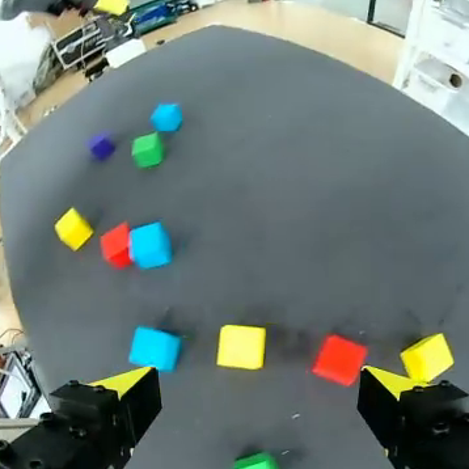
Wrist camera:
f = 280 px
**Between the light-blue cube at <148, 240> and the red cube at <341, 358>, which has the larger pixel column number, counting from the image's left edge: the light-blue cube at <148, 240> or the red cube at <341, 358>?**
the red cube

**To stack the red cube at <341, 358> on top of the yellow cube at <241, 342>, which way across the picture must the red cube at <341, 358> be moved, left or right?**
left

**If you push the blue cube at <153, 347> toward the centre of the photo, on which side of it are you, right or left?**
left

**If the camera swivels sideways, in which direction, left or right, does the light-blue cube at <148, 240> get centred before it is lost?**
left

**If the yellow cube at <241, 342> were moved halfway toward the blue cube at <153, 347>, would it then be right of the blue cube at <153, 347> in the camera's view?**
yes

